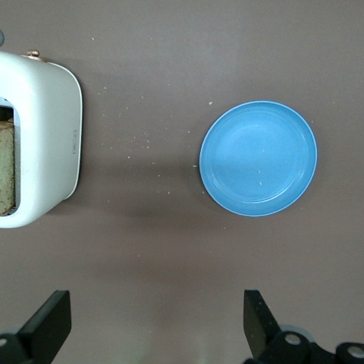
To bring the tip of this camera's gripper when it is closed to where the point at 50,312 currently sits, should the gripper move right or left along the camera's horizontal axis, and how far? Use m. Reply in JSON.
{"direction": "left", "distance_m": 0.044}

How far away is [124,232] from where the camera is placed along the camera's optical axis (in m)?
0.557

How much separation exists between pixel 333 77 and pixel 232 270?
1.271 feet

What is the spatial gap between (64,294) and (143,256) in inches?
17.05

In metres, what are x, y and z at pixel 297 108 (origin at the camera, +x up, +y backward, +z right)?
(0.125, -0.498, 0.195)

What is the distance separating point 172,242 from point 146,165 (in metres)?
0.157

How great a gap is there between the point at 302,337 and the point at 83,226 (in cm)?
50.6

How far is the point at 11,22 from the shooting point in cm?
46.3

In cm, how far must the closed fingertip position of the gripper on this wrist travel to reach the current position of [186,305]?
47.5

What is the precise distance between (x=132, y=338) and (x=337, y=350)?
0.611 metres

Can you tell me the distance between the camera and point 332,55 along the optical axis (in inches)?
18.77

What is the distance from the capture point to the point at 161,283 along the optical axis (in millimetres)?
586

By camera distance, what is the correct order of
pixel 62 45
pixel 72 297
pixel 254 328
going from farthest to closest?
pixel 72 297
pixel 62 45
pixel 254 328

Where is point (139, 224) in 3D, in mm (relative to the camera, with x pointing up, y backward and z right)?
(-81, -553, -81)

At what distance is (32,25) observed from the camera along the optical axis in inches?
18.25

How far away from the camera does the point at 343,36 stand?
0.470m

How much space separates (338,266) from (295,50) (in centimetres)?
41.0

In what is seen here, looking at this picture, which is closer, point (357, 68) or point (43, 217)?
point (357, 68)

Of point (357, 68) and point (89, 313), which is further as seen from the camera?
point (89, 313)

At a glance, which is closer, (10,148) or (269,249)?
(10,148)

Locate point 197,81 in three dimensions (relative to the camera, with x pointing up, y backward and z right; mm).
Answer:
(166, -487, 25)

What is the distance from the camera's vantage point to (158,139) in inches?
20.13

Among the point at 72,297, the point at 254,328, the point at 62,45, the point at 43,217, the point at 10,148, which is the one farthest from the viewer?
the point at 72,297

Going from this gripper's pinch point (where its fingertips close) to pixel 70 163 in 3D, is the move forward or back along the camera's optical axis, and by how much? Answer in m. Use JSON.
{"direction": "forward", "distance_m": 0.305}

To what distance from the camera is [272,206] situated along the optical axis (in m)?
0.528

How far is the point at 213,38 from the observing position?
0.470 m

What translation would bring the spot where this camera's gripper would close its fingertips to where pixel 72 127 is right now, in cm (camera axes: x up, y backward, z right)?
(14.9, -29.0, -15.6)
